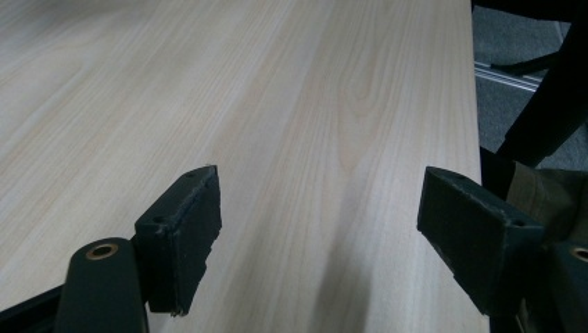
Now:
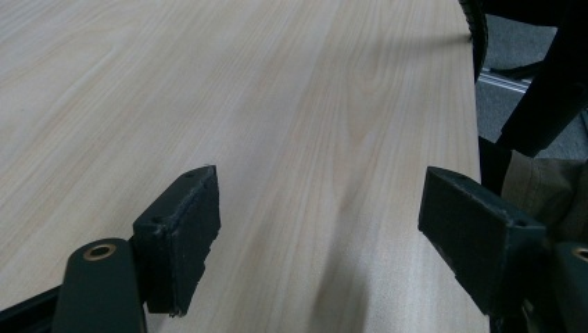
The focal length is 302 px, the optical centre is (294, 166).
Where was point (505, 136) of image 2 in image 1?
[507, 145]
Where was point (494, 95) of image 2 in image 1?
[494, 91]
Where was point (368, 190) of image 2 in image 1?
[360, 228]
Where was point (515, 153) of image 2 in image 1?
[518, 165]
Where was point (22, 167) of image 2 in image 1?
out of view
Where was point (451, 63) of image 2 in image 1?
[451, 77]
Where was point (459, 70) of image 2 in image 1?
[460, 84]
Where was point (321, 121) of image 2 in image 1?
[309, 147]
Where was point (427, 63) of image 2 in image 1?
[426, 77]
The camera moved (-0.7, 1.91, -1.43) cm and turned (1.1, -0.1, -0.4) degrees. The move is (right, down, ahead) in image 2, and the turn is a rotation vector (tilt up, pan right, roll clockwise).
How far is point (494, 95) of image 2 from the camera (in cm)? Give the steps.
Same point in image 1: (494, 91)
Lens distortion: small
With the camera's turn undone = (494, 91) rotated by (-1.1, 0.1, 0.4) degrees = (494, 98)
Parallax in y = 98 - 95 = 3 px, too small to triangulate
Estimated depth ≈ 116.4 cm
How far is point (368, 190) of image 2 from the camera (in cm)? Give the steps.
Same point in image 1: (360, 228)
Lens distortion: small
With the camera's turn undone = (360, 228) rotated by (-1.1, 0.1, 0.4) degrees = (360, 235)
Parallax in y = 235 - 190 = 45 px
Pixels from centre = 235 - 166 = 69 px
Depth = (focal length * move down - pixels from centre * move ahead) / parallax = (302 * 1.91 - 69 * (-1.43)) / 45 = (576.82 - (-98.67)) / 45 = 675.49 / 45 = 15.0 cm
